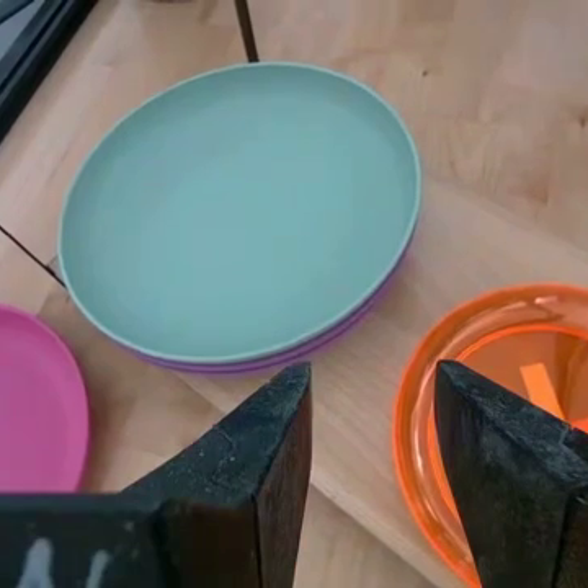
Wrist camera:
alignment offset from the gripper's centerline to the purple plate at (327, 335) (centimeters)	1.1 to the left; 4.5 down
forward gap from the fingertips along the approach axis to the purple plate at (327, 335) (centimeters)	12.9
